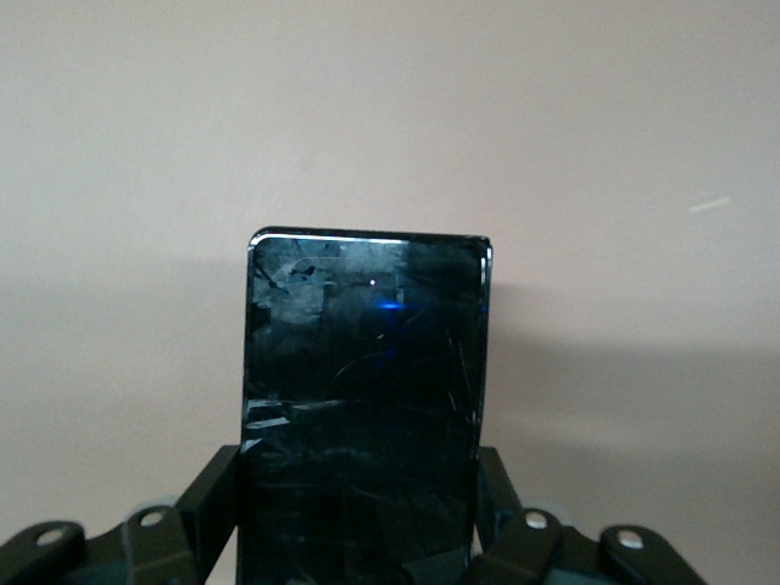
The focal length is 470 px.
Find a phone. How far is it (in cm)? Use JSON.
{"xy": [367, 346], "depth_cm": 13.8}
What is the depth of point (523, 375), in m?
0.222
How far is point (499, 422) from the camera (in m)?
0.224
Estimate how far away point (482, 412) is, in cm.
14.0
